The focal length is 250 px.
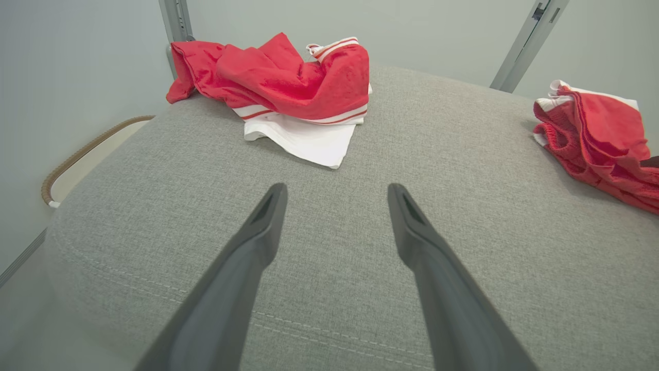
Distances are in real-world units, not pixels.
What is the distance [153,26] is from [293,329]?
80.2 centimetres

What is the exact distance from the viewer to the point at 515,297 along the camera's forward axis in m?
0.185

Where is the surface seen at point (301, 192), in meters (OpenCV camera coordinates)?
(-0.023, 0.014, 0.223)

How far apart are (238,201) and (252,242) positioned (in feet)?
0.485

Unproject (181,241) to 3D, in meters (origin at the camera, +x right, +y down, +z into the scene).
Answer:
(-0.113, 0.049, 0.190)

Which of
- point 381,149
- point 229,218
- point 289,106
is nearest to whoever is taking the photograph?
point 229,218

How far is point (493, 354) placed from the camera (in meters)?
0.051

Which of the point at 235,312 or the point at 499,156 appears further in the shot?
the point at 499,156

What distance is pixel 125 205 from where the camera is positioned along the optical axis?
20.3 centimetres

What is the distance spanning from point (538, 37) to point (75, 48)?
1.060 m

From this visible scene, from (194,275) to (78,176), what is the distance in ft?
1.646

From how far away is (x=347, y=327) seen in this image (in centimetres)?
17.5

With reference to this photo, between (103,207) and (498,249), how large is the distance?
332 millimetres

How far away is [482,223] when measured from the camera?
22.0 cm

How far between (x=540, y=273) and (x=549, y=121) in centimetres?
21.2

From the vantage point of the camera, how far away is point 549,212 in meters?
0.235

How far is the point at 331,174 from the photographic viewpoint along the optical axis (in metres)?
0.239

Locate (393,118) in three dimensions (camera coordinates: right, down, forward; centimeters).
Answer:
(8.1, -7.4, 31.5)

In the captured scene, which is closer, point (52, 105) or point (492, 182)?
point (492, 182)

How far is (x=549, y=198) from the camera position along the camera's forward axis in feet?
0.808

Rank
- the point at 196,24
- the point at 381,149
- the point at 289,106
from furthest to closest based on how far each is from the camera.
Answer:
the point at 196,24
the point at 381,149
the point at 289,106

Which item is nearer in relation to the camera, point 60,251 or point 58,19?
point 60,251

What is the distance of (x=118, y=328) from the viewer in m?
0.193
